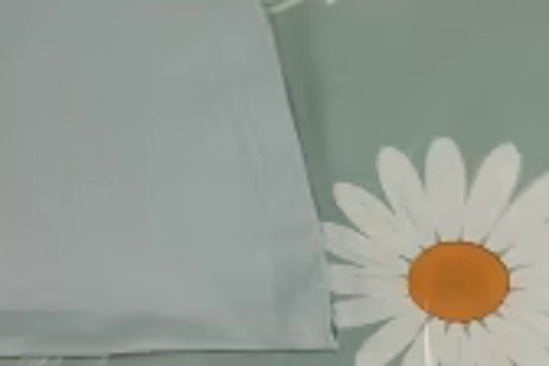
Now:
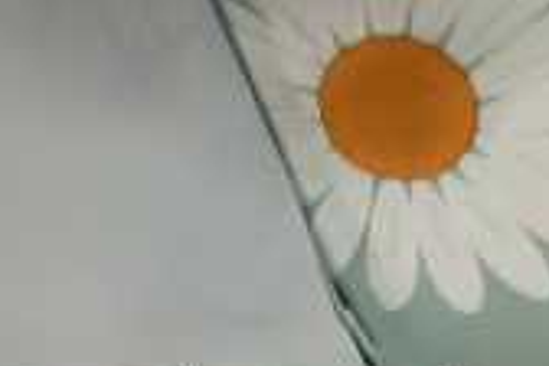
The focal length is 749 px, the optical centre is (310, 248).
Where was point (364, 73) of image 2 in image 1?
[446, 259]
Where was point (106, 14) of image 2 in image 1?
[282, 181]
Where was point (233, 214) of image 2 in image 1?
[320, 316]
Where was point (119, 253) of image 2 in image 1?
[213, 323]
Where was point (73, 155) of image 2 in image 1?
[210, 255]
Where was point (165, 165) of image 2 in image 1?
[281, 276]
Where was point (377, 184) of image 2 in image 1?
[429, 319]
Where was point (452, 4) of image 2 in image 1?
[511, 238]
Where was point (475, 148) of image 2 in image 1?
[498, 313]
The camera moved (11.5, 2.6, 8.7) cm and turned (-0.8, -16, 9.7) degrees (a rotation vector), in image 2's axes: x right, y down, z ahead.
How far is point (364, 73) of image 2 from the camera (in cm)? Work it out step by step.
Same point in image 1: (446, 259)
Lens distortion: small
Corrected for the turn = (446, 259) rotated by (0.8, 16, -9.7) degrees = (678, 205)
Disparity in x = 678 - 364 = 314 px
Pixels from centre = 678 - 310 = 368 px
Depth = (focal length * move right - pixels from centre * move ahead) / disparity = (749 * 11.5 - 368 * 8.7) / 314 = (8613.5 - 3201.6) / 314 = 5411.9 / 314 = 17.2 cm
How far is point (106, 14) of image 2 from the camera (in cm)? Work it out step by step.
Same point in image 1: (282, 181)
Lens distortion: small
Corrected for the turn = (282, 181) rotated by (0.8, 16, -9.7) degrees = (482, 156)
Disparity in x = 482 - 106 = 376 px
Pixels from centre = 482 - 310 = 172 px
Depth = (focal length * move right - pixels from centre * move ahead) / disparity = (749 * 11.5 - 172 * 8.7) / 376 = (8613.5 - 1496.4) / 376 = 7117.1 / 376 = 18.9 cm
